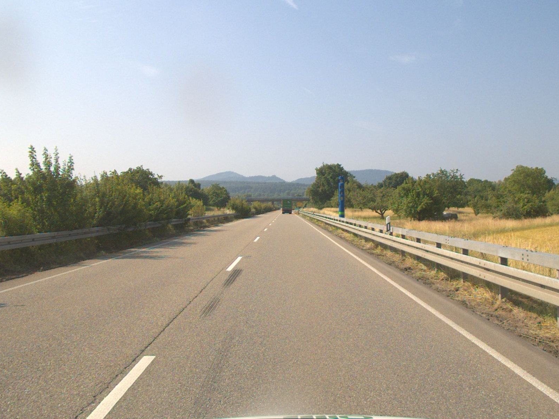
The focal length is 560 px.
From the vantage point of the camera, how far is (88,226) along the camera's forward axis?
19.5 metres

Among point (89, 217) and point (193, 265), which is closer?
point (193, 265)

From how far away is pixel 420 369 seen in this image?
17.9 feet

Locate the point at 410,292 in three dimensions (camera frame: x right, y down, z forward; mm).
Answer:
(2431, 1471, 10429)

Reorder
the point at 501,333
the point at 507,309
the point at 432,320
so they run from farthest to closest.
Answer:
1. the point at 507,309
2. the point at 432,320
3. the point at 501,333

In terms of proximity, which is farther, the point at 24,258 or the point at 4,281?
the point at 24,258

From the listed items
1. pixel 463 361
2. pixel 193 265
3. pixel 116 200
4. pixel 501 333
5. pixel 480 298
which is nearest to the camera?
pixel 463 361

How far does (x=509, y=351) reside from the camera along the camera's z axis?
6114 millimetres

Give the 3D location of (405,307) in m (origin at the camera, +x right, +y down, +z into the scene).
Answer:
(1.98, 1.46, 8.83)

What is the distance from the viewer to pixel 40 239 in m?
16.1

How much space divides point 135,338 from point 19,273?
29.7 feet

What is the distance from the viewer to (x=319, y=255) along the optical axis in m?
18.6

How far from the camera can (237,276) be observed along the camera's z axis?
1271cm

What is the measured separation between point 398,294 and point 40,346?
617 centimetres

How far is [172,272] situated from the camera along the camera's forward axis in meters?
13.2

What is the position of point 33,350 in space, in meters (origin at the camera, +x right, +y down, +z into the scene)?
(-2.61, 1.42, 6.08)

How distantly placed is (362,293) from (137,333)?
4647mm

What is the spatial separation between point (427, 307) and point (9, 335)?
5892 mm

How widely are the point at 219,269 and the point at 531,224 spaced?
188 feet

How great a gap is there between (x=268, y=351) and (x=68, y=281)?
6.96m

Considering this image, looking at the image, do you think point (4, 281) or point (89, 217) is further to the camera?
point (89, 217)

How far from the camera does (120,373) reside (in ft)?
17.1

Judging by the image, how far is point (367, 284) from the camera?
11.4m
